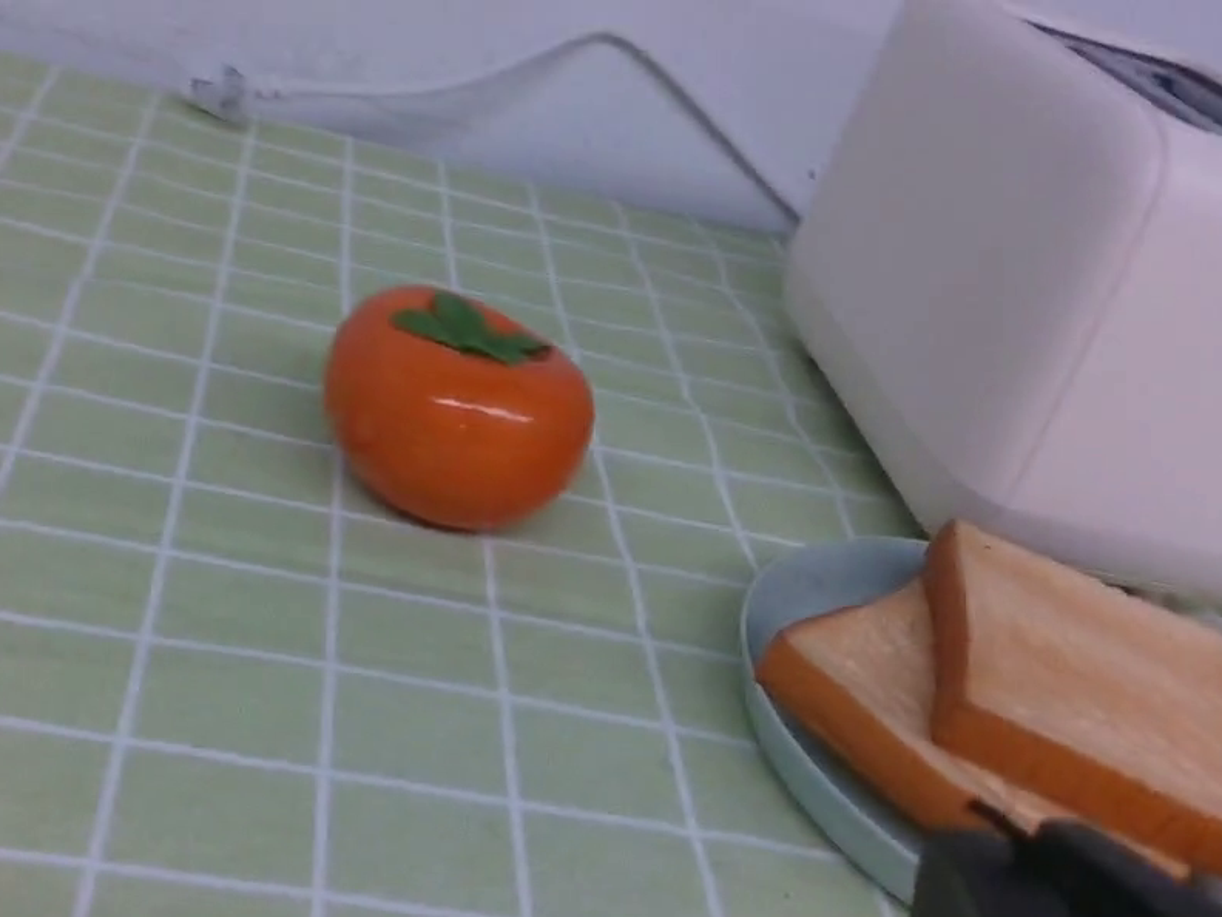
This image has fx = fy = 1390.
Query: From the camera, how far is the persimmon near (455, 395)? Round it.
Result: 40 centimetres
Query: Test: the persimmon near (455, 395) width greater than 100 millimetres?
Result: no
